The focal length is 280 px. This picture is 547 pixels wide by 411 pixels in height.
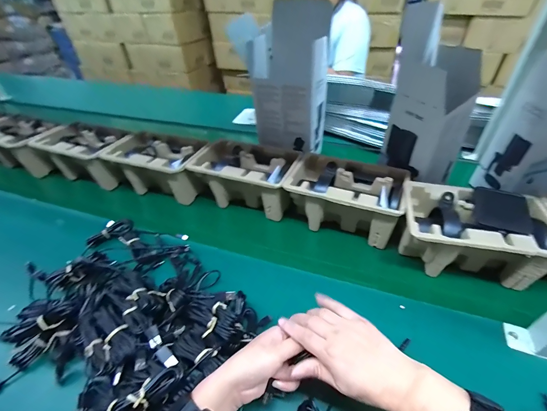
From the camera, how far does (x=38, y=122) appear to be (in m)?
0.870

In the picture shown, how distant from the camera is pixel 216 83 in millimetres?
2255

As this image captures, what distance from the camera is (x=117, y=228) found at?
0.596 metres

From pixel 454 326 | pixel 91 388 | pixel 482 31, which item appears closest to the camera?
pixel 91 388

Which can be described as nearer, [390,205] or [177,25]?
[390,205]

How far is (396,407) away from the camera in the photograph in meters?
0.235

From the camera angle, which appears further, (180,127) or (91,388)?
(180,127)

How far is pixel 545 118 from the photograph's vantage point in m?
0.485

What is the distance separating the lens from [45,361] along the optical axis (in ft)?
1.325

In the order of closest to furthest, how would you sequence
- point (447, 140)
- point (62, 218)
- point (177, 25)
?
point (447, 140) → point (62, 218) → point (177, 25)

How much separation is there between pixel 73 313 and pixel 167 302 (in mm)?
127

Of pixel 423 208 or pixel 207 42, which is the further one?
pixel 207 42

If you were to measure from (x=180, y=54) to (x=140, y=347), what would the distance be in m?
2.093

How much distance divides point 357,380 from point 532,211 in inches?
16.67

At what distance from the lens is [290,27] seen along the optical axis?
2.424 feet

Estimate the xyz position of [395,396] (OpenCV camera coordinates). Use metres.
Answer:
(0.112, 0.175, 0.238)

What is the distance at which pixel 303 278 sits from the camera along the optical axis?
0.536 metres

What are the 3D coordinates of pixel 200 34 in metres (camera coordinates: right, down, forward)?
(-0.486, -1.146, 1.948)

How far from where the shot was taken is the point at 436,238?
40.9 centimetres

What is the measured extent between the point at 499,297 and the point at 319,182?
1.248 feet

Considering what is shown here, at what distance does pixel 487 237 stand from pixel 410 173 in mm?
189

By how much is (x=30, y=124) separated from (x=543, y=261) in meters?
1.325

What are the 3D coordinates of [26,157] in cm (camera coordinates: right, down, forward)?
(-68.6, -13.2, 81.5)
